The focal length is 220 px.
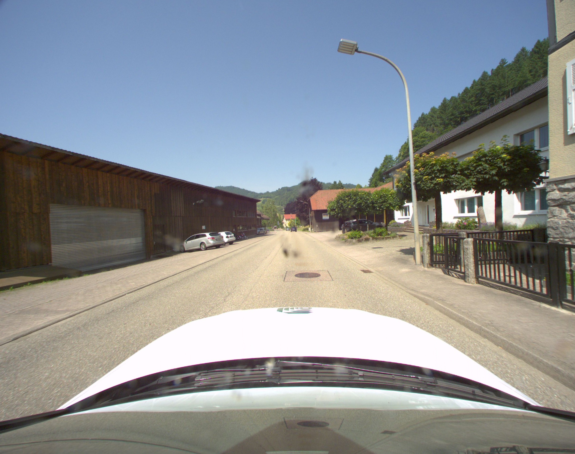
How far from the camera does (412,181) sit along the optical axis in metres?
7.22

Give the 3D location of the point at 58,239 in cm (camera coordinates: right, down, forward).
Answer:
(-1392, 81, 1285)

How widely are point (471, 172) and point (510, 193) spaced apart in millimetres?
1777

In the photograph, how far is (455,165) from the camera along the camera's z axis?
6801 millimetres

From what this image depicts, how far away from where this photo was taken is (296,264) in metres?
8.76

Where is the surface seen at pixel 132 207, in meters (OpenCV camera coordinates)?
(-12.69, -1.46, 17.12)

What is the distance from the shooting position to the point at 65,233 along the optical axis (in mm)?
13161

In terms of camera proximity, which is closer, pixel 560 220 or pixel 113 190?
pixel 560 220

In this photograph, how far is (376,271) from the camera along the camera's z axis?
6.97m

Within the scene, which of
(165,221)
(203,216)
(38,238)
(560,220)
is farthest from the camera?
(203,216)

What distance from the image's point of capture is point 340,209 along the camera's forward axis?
15942 millimetres

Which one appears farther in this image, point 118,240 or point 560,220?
point 118,240

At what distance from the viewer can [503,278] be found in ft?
17.5

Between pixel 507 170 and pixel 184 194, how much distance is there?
80.7ft

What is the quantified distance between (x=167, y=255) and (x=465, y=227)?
863 inches

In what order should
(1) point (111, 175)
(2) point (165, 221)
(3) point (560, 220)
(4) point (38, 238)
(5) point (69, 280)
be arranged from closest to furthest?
(3) point (560, 220), (5) point (69, 280), (4) point (38, 238), (1) point (111, 175), (2) point (165, 221)

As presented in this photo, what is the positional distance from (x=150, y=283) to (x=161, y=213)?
15.6 metres

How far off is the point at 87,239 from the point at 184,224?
8.94 meters

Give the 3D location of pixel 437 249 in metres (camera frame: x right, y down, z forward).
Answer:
(4.84, 0.79, 7.15)

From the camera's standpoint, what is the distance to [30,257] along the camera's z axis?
1146 cm

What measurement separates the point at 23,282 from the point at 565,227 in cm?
1823

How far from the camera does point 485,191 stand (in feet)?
25.9

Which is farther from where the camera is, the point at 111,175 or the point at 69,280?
the point at 111,175
